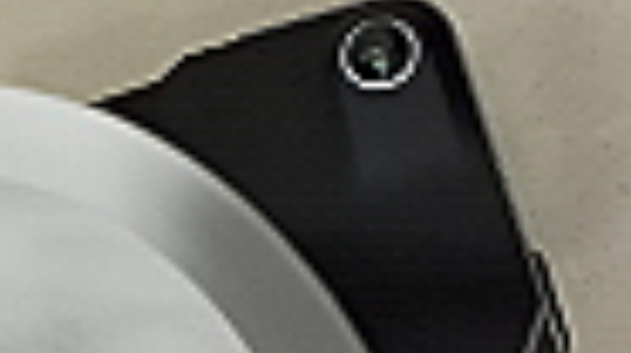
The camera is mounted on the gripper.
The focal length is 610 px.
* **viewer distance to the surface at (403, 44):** 0.44 m
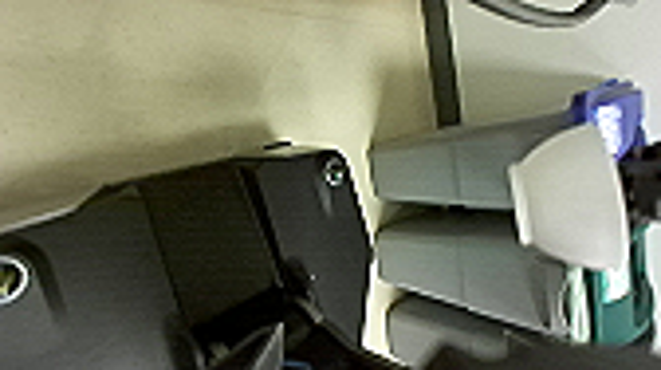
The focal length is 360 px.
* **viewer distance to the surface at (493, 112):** 1.35 m
